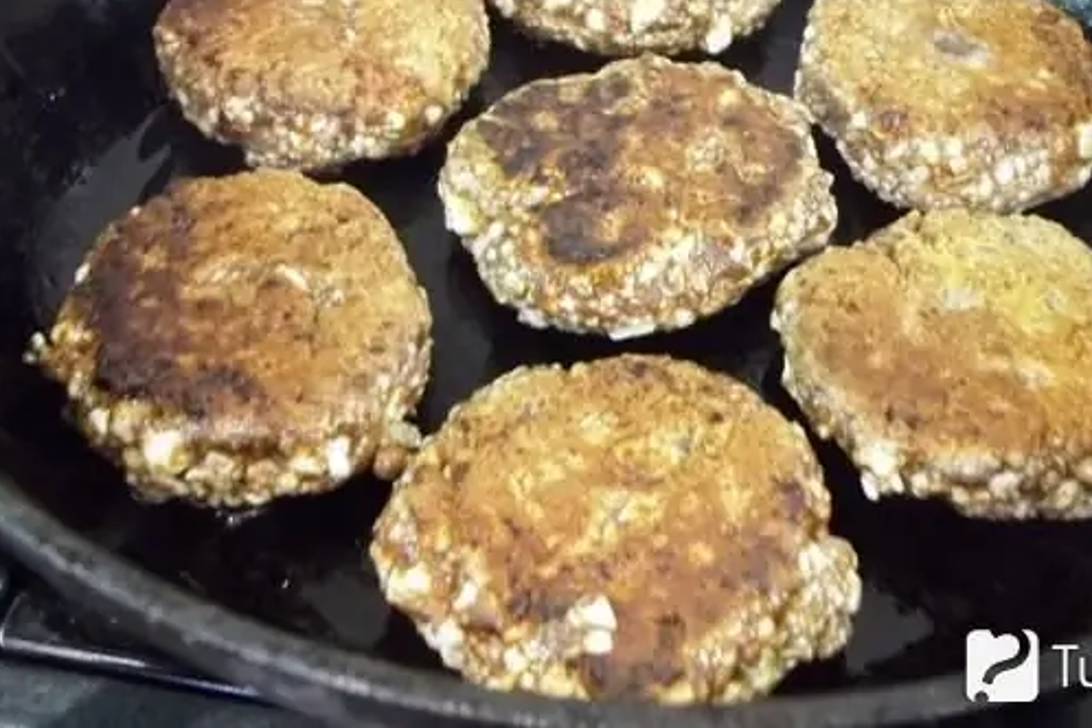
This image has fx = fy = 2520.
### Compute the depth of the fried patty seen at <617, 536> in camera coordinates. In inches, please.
~18.3 inches.

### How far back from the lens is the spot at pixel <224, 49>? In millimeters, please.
~557 millimeters.

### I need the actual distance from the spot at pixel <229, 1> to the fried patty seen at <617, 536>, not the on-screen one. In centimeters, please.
~17.3 centimeters.

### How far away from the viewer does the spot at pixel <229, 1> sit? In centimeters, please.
~56.9 centimeters.

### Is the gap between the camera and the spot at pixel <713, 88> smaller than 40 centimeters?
No.

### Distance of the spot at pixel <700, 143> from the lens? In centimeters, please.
~54.4 centimeters.

